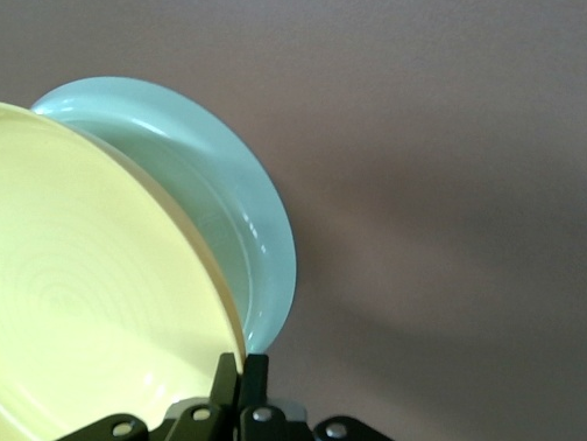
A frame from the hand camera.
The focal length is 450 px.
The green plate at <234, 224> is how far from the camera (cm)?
21.0 centimetres
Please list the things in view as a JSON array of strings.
["pale yellow plate", "light blue plate", "black gripper", "greyish-brown surface"]
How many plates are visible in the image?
There are two plates visible.
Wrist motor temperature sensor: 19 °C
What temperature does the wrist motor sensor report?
19 °C
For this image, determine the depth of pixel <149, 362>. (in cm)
18.1 centimetres
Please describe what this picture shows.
A black gripper is positioned at the edge of a pale yellow plate, with a light blue plate partly visible behind it against a plain greyish-brown surface.
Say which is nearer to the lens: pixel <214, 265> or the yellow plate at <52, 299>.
pixel <214, 265>
